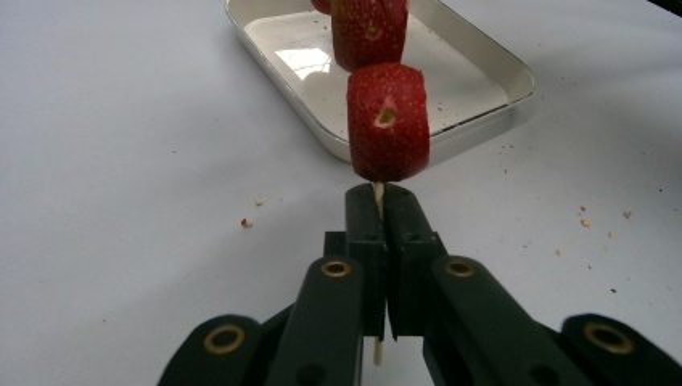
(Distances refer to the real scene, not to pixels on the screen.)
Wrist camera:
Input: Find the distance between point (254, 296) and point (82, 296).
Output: 55 mm
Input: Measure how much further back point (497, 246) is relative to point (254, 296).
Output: 31 mm
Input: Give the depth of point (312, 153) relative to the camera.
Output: 167 mm
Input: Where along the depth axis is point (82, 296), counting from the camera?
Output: 112 mm
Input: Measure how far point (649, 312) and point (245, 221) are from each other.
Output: 171 mm
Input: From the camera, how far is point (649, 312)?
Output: 145 mm
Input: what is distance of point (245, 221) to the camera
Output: 138 mm
